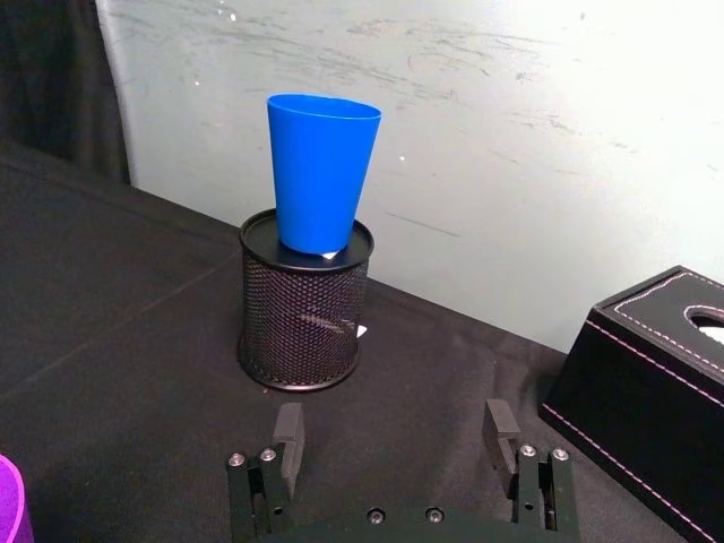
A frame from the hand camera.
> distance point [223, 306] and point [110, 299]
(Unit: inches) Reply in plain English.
roughly 3.4 inches
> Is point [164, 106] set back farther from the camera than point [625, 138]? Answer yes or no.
Yes.
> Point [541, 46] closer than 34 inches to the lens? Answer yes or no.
Yes.
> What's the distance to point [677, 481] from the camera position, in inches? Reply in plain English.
Close to 9.5 inches.
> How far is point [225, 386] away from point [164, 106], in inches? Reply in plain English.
28.3 inches
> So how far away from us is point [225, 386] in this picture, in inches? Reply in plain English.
I'd say 11.5 inches.
